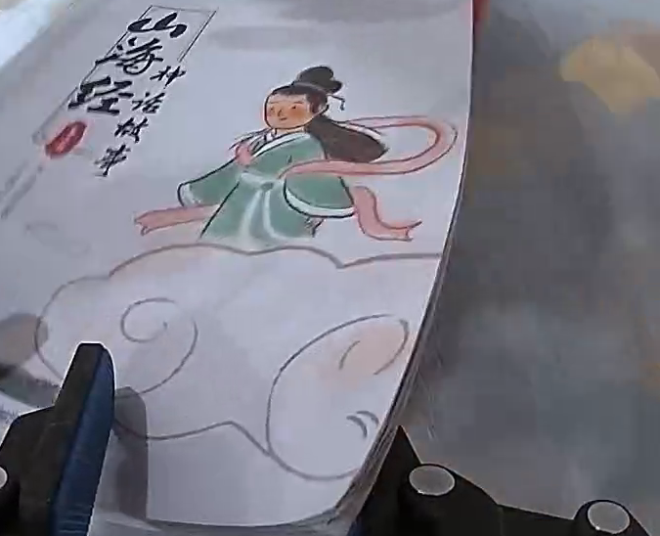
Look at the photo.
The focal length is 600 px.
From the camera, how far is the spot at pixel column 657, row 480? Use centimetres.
17cm
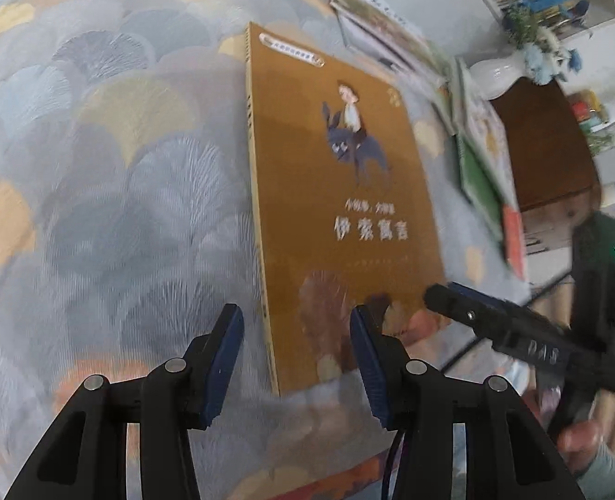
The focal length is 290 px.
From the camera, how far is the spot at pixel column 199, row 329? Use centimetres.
11cm
